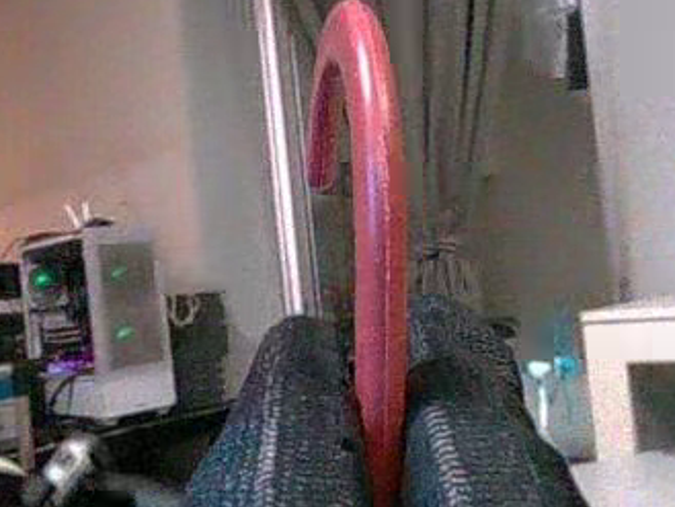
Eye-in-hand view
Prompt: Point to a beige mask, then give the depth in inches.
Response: No beige mask in this image.

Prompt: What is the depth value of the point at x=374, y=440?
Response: 2.7 in.

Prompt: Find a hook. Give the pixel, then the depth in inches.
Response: x=358, y=118, 3.0 in

